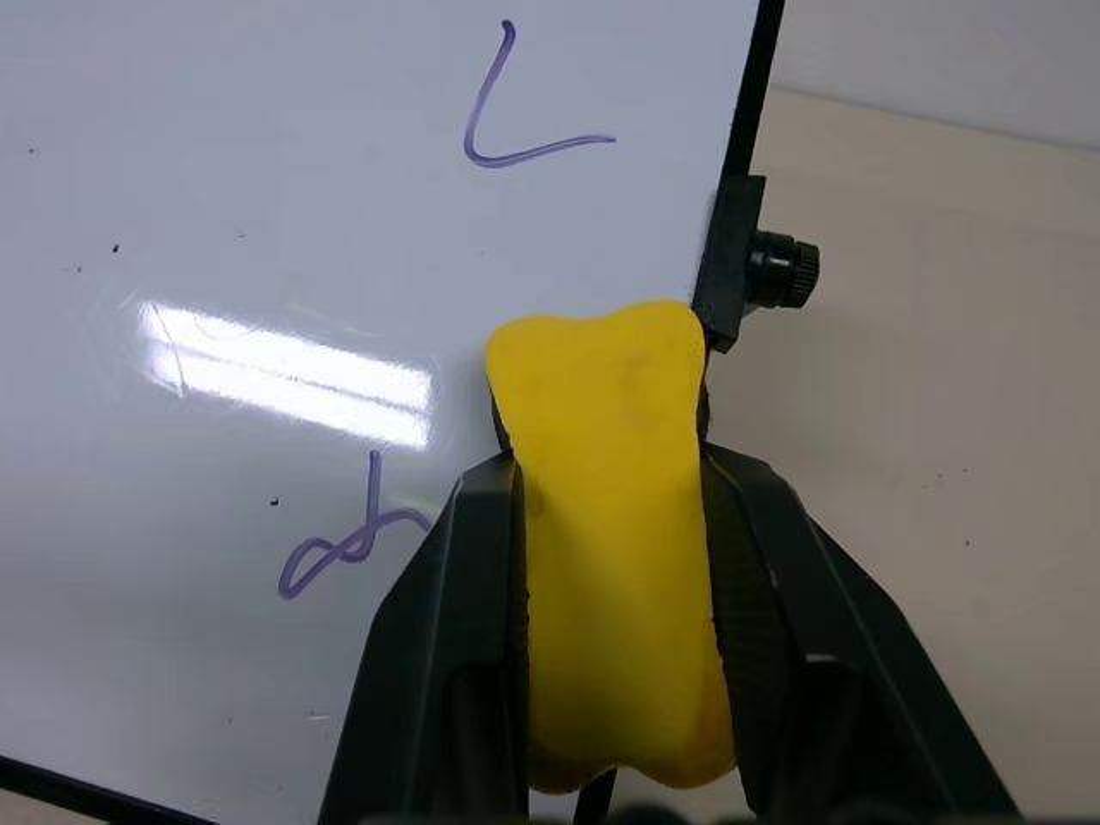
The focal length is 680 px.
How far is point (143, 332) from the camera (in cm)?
11.9
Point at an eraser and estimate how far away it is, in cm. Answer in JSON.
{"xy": [617, 518], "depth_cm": 9.2}
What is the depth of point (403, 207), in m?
0.13
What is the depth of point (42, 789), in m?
0.10
